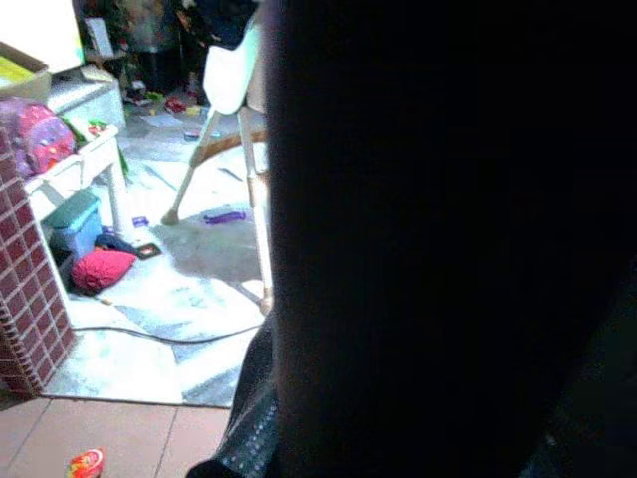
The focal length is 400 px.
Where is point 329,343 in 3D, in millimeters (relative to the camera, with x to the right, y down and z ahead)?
(2, 19, 68)

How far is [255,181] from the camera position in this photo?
1.117m

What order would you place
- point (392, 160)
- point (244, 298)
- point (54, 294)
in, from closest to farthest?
1. point (392, 160)
2. point (54, 294)
3. point (244, 298)

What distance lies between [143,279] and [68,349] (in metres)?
0.305

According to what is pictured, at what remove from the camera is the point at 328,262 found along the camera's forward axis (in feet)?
0.208

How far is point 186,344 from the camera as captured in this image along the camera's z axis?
1041mm

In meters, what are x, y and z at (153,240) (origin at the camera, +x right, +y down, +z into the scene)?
(-0.573, 0.028, 1.402)

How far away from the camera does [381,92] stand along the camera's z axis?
57 millimetres

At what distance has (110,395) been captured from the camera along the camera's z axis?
899 mm

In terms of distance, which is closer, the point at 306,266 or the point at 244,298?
the point at 306,266

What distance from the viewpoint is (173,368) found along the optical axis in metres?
0.974

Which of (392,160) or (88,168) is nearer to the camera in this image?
(392,160)

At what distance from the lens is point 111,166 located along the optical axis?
1229mm

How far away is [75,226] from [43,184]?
0.925 ft

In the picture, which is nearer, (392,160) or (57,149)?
(392,160)

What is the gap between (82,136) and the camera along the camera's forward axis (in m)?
1.097

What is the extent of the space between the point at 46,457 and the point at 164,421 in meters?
0.216

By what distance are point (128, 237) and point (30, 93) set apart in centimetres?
49.9

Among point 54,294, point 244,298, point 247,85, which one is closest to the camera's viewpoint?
point 54,294

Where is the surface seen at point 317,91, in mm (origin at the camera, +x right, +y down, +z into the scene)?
(0, -20, 58)

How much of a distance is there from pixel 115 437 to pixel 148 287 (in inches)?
18.45

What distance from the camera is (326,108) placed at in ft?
0.191
